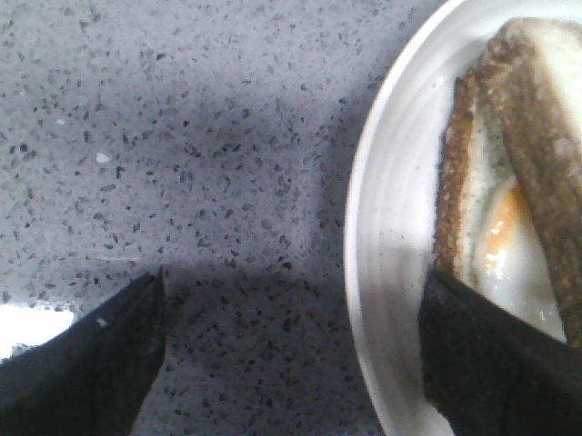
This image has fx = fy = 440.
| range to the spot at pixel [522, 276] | 12.5 cm |
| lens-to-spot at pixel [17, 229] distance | 12.0 cm |
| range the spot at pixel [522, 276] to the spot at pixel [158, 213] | 10.4 cm |
